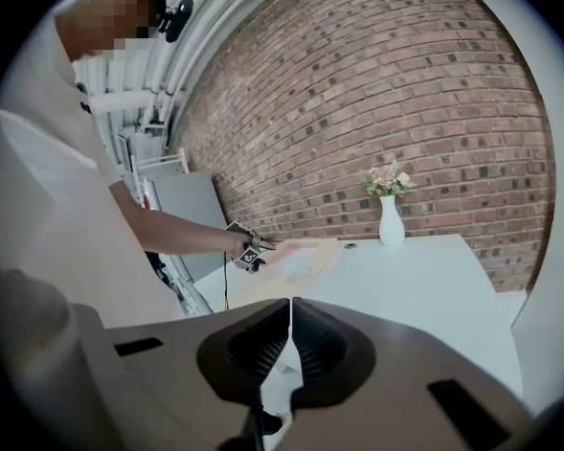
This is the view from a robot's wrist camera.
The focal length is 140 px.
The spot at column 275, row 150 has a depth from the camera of ninety-one centimetres.
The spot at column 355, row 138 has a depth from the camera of fifty-nine centimetres.
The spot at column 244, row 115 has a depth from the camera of ninety-six centimetres.
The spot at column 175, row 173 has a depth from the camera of one hundred ninety centimetres.
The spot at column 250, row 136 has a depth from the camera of one hundred centimetres.
